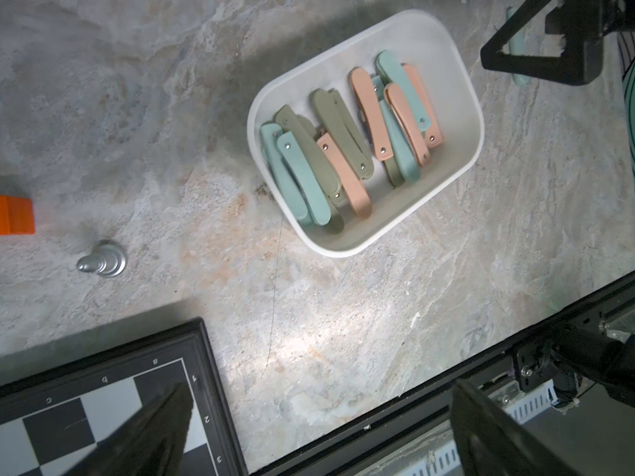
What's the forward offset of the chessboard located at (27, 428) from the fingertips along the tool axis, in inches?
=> 2.4 inches
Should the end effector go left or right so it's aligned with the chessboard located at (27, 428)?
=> left
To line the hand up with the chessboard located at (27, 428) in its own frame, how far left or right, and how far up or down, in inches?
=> 8.9 inches to the left / 5.0 inches down
